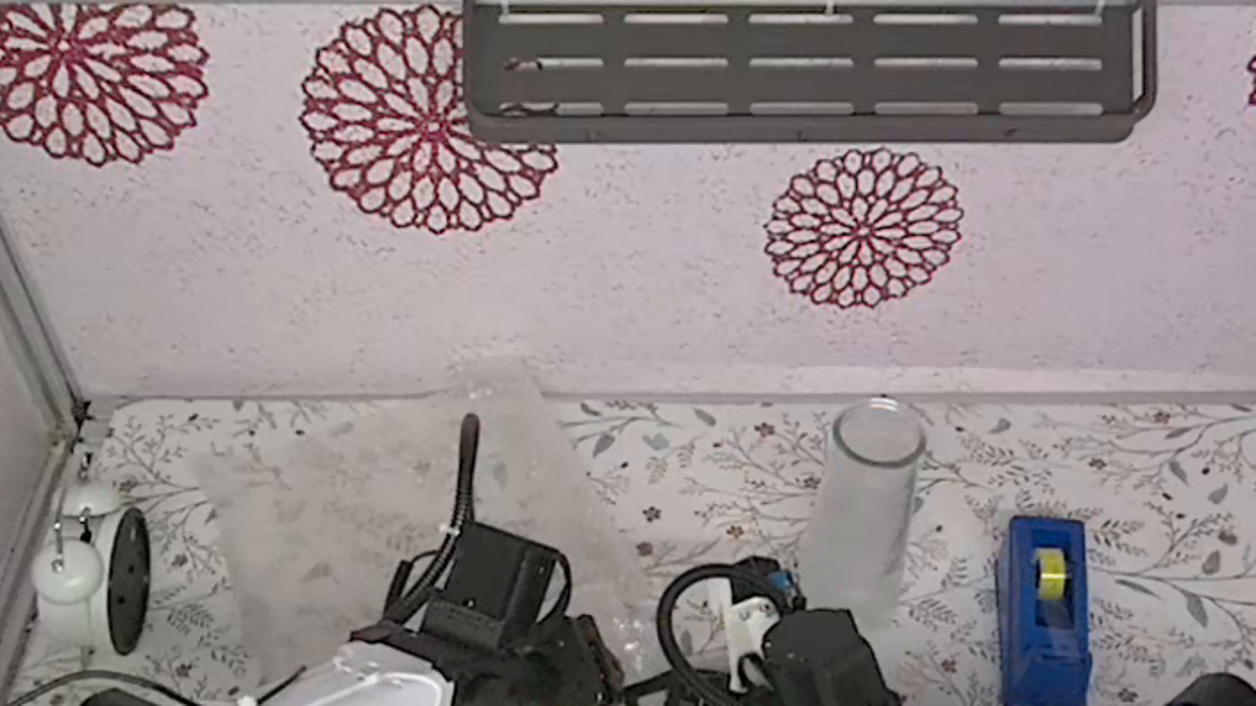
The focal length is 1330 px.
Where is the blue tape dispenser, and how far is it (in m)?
(1047, 633), 1.011 m
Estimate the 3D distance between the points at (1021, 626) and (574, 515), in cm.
37.7
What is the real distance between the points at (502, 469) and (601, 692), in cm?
35.8
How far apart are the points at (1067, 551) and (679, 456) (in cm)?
34.9
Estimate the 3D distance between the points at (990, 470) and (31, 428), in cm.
89.0
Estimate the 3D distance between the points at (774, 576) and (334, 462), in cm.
48.0
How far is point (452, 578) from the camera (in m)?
0.794
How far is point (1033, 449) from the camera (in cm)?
120.9
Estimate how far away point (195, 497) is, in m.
1.170
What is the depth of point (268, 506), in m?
1.165
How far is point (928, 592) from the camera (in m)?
1.108
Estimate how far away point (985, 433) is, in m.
1.223
